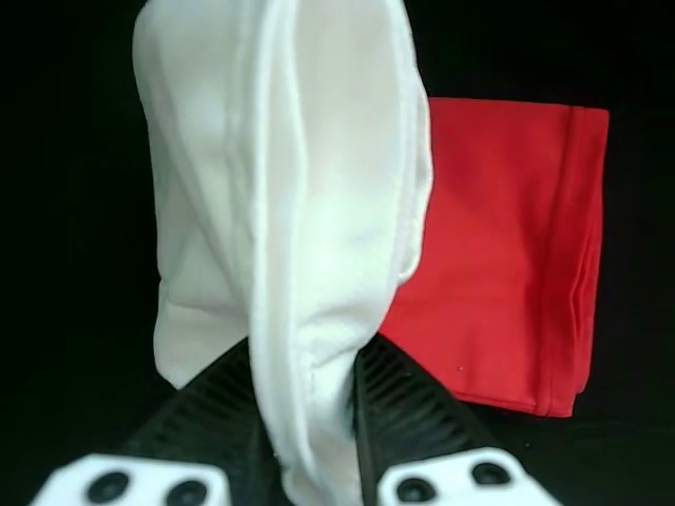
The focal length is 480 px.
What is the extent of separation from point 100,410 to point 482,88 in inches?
10.21

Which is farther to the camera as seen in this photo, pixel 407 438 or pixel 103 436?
pixel 103 436

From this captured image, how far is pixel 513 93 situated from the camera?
0.261 m

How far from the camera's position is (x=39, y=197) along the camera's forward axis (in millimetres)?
246

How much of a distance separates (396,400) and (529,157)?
0.180 m

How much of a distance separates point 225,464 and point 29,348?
0.209 m

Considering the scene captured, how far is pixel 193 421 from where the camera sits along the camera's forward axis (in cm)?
9.0

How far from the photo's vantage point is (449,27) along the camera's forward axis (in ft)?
0.855

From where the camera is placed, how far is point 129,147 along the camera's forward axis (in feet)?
0.819

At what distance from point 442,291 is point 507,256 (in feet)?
0.121

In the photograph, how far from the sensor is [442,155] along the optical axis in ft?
0.782

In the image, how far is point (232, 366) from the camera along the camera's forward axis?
0.105 meters

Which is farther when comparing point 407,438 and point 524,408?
point 524,408

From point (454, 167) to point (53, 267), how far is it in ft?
0.685

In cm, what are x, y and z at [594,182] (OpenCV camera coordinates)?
(12.5, -3.0, 22.9)

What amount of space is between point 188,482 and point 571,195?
0.216 meters

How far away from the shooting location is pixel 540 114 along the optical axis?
0.780 ft

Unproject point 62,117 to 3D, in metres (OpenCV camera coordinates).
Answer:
(-0.139, -0.067, 0.249)

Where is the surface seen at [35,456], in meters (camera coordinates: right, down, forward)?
(-0.147, 0.105, 0.237)

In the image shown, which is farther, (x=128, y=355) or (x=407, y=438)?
(x=128, y=355)

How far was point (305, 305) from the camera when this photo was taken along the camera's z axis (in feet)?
0.341
